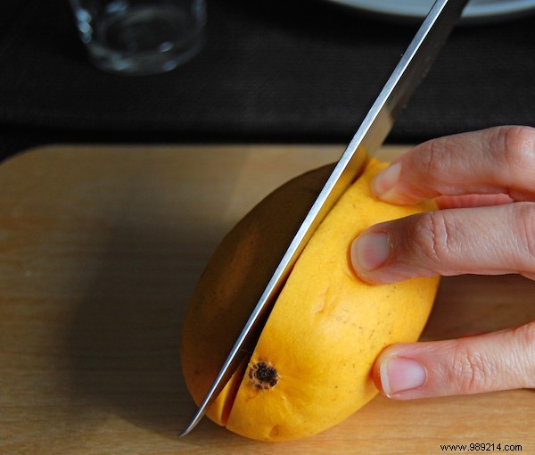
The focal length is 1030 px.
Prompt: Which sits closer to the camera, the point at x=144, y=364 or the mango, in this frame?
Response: The mango.

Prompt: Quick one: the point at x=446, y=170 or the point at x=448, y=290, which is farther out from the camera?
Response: The point at x=448, y=290.

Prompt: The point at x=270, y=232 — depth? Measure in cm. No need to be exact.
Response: 31 cm.

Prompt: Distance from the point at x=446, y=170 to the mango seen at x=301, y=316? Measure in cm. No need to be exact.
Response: 7 cm.

